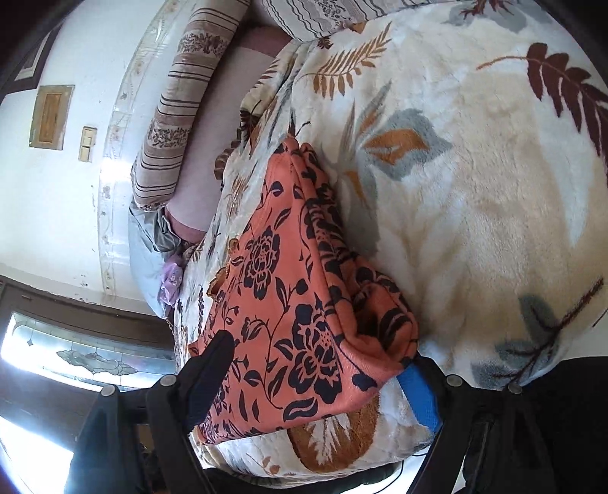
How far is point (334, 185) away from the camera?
18.4 cm

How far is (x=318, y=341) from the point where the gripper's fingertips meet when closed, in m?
0.010

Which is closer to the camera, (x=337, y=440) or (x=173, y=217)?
(x=337, y=440)

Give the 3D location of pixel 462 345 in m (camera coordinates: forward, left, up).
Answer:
(0.087, -0.072, -0.037)

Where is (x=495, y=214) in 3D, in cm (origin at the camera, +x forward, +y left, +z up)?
(7.7, -8.3, 2.3)

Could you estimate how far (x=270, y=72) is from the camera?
417 mm

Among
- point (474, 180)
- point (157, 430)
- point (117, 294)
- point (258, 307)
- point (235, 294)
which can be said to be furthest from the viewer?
point (117, 294)

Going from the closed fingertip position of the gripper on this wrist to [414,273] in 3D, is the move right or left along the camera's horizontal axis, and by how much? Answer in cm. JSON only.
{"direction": "right", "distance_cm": 5.4}

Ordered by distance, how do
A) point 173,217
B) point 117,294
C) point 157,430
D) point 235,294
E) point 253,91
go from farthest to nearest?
point 117,294 → point 173,217 → point 253,91 → point 235,294 → point 157,430

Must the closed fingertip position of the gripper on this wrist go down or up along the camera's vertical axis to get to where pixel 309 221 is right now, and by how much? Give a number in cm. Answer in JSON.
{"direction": "up", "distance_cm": 6.4}

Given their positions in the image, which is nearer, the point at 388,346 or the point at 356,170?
the point at 388,346

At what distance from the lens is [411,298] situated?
0.366 ft

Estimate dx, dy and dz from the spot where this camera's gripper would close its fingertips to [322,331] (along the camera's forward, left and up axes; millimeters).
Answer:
(2, -7, -1)

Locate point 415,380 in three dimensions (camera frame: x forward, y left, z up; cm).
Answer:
(7.7, -4.2, -4.5)

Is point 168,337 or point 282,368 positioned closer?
point 282,368

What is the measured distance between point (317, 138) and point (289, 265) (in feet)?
0.474

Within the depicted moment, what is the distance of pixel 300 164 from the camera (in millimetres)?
180

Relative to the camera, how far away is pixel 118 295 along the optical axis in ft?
3.842

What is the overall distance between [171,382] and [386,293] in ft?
0.327

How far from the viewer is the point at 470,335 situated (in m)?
0.085

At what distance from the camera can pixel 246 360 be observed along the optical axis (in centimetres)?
20.7

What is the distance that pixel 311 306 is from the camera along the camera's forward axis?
0.476 ft

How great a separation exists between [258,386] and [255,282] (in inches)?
3.88

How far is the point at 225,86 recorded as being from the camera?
472mm

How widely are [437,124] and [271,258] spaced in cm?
16.6

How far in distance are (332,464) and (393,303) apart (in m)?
0.151

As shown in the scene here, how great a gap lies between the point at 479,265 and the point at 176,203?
0.835m
